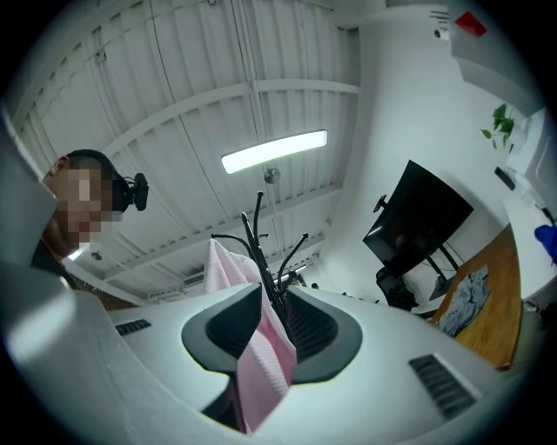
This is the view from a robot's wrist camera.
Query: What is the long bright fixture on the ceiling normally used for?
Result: It is used to light up the room.
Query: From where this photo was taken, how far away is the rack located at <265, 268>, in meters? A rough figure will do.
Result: Around 0.4 m
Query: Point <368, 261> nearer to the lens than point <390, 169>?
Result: No
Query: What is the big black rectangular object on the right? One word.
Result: Television
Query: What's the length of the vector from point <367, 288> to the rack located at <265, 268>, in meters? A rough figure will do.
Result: Around 3.3 m
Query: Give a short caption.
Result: Gripper with pink cloth indoors
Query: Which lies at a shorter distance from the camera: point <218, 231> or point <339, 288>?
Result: Point <218, 231>
